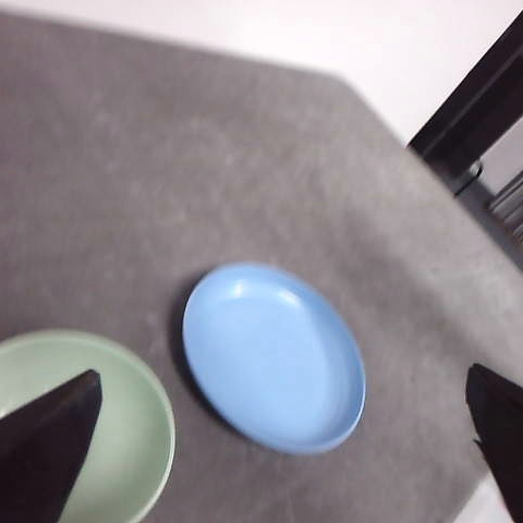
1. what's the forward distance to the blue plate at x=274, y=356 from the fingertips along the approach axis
32.5 cm in the pointing direction.
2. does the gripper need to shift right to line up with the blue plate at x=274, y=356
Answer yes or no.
no
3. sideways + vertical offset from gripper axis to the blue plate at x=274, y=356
Shift 1.3 cm left and 19.1 cm down.
